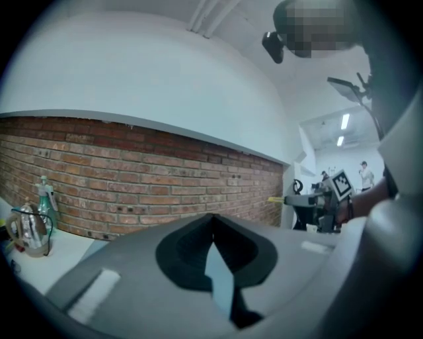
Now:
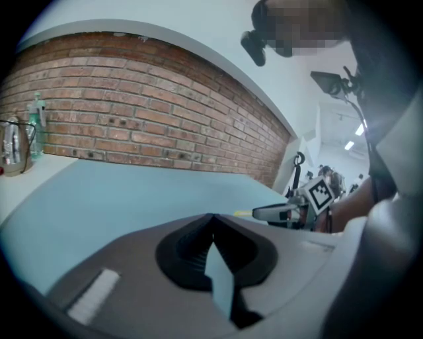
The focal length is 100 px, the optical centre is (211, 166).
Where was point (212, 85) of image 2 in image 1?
[201, 158]
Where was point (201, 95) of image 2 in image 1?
[193, 169]
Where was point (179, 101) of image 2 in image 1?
[175, 182]
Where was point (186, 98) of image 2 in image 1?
[180, 177]
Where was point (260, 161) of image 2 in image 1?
[260, 202]
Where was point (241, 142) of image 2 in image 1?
[238, 195]
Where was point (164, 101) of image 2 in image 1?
[162, 185]
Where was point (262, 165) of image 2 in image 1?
[264, 205]
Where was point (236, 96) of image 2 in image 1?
[223, 158]
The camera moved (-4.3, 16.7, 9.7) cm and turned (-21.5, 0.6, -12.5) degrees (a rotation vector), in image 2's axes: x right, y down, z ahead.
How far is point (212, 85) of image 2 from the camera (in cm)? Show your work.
Match in image 1: (201, 158)
Lens distortion: too large to triangulate
Depth ≈ 50.2 cm
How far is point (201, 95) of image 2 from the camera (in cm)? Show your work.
Match in image 1: (193, 169)
Lens distortion: too large to triangulate
Depth ≈ 49.6 cm
